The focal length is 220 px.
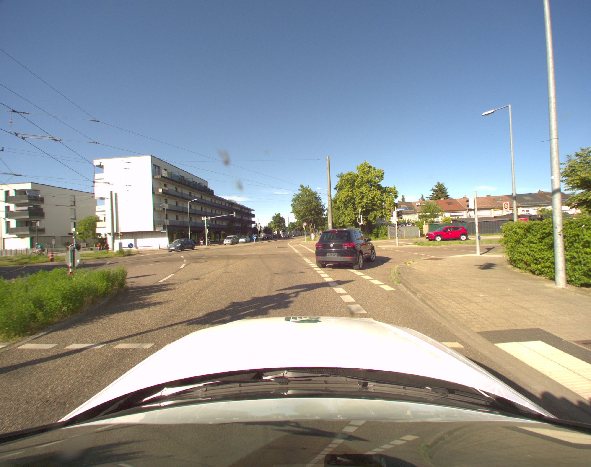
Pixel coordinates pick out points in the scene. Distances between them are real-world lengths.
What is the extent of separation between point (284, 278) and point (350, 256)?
258cm

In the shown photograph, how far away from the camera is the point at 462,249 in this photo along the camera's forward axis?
15.4 metres

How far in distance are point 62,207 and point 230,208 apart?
3652 centimetres

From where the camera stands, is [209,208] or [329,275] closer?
[329,275]

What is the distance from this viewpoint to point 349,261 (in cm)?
819

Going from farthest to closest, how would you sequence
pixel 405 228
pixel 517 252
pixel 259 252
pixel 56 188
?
pixel 56 188, pixel 405 228, pixel 259 252, pixel 517 252

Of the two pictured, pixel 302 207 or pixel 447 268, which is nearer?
pixel 447 268

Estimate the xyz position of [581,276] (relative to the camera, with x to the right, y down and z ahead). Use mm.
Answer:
(5941, 932, 4667)

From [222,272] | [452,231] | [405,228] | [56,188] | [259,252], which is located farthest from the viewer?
[56,188]

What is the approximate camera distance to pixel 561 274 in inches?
195

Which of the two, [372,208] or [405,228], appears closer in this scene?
[405,228]

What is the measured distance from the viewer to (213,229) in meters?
58.2

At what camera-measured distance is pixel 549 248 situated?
16.9 feet

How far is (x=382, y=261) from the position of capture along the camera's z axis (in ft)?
35.5

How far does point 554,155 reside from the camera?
484 centimetres

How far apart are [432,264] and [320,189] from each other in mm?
28525

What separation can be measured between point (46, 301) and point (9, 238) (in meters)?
63.6

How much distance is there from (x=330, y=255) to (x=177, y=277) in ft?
18.4

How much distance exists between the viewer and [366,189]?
3076cm

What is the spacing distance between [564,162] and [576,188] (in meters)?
1.75

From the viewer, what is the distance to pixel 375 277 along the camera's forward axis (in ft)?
23.3

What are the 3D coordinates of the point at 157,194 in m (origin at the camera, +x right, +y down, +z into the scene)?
(-25.78, -6.65, 40.01)

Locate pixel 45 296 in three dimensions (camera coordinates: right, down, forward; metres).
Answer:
(-4.70, 1.17, 4.10)
